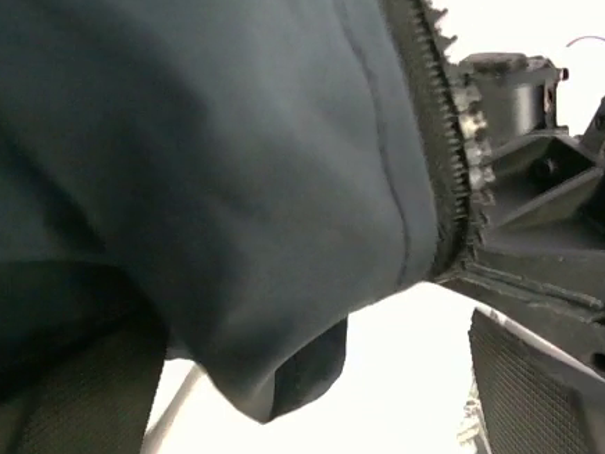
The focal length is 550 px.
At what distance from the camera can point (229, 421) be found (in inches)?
13.67

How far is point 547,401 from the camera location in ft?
0.296

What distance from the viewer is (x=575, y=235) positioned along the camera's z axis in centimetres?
15.3

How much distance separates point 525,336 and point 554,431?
0.032 meters

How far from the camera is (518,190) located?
0.169 metres

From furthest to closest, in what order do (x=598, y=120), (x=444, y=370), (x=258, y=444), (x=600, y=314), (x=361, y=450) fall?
(x=444, y=370) → (x=361, y=450) → (x=258, y=444) → (x=598, y=120) → (x=600, y=314)

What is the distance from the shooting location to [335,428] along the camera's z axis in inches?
18.28

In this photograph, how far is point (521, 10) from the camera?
70.2 centimetres

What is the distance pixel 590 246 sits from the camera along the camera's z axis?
0.149m

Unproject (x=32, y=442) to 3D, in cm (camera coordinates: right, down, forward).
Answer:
(-4.2, 3.4, 8.6)

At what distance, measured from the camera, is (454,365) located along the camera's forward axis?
0.728 m

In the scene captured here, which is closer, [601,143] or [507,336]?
[507,336]

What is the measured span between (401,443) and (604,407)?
56.0 cm

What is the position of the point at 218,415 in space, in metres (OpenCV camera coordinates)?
(-0.052, 0.118, 0.339)

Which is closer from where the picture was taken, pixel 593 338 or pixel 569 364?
pixel 569 364

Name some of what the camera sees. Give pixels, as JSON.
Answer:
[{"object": "zipper", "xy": [453, 147]}]

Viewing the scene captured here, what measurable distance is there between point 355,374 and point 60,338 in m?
0.415

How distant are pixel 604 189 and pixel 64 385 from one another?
14.7cm
